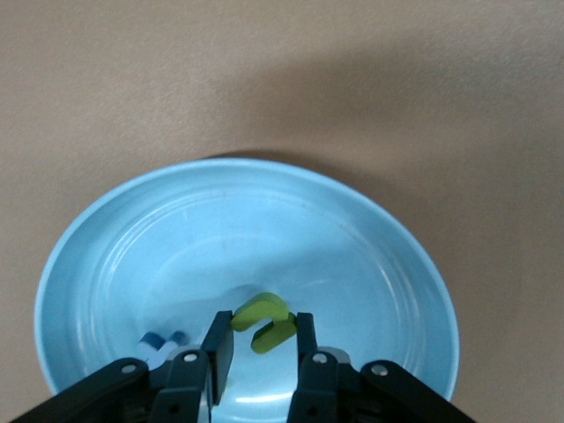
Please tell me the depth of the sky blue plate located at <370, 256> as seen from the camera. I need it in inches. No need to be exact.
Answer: That's 6 inches.
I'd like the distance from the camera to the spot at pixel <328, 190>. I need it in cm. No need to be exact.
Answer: Estimated at 14 centimeters.
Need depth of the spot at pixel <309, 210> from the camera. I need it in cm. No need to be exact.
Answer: Close to 15 centimeters.
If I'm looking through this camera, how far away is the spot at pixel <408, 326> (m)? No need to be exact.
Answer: Approximately 0.17 meters.
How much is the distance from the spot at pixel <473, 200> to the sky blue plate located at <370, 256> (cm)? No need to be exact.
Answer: I get 5 centimeters.
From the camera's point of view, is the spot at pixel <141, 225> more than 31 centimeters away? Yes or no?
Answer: no
